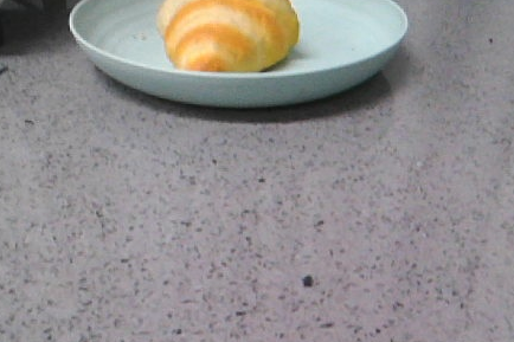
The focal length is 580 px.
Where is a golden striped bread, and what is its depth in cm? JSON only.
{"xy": [227, 19], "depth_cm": 31.4}
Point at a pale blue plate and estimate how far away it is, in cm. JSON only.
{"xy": [354, 27], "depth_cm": 39.4}
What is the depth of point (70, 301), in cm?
18.9
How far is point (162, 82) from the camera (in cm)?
28.8
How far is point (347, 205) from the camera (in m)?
0.24
